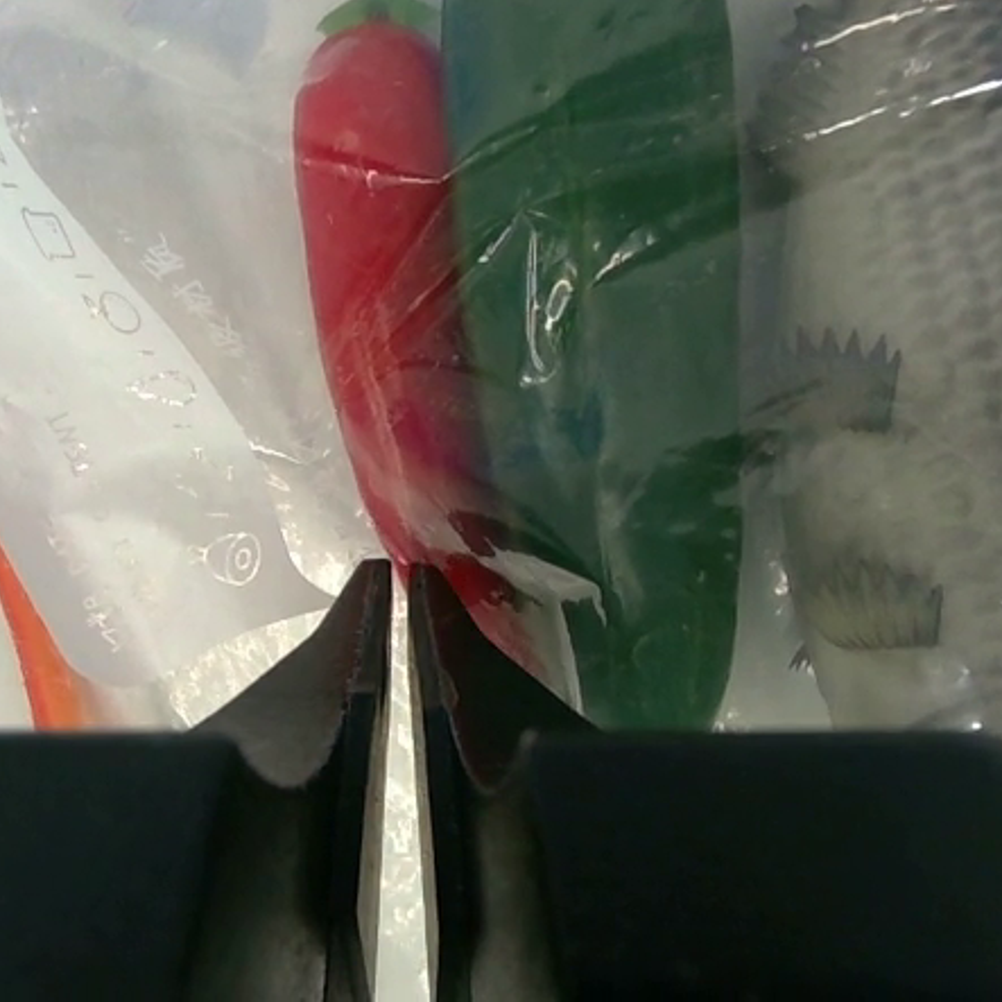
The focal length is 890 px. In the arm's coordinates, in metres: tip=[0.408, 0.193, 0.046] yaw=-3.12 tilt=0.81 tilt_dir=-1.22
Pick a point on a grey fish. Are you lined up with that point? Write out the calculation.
Grey fish: at (937, 130)
Spot straight below the gripper: (396, 584)
Offset right in the image ≈ 0.080 m
Offset up in the image ≈ 0.069 m
Image right, in the arm's axes = (cos(yaw), sin(yaw)) = (cos(-3.12), sin(-3.12)) = (-1.000, -0.022)
Image up, in the arm's axes = (-sin(yaw), cos(yaw)) = (0.022, -1.000)
Move = offset right × image right + offset up × image up = 0.080 × (-1.000, -0.022) + 0.069 × (0.022, -1.000) = (-0.078, -0.071) m
New position = tip + move = (0.408, 0.193) + (-0.078, -0.071) = (0.330, 0.122) m
Distance to move = √((-0.078)² + (-0.071)²) = 0.105 m
Lined up (within 0.02 m)? 0.105 ≥ 0.02, so no
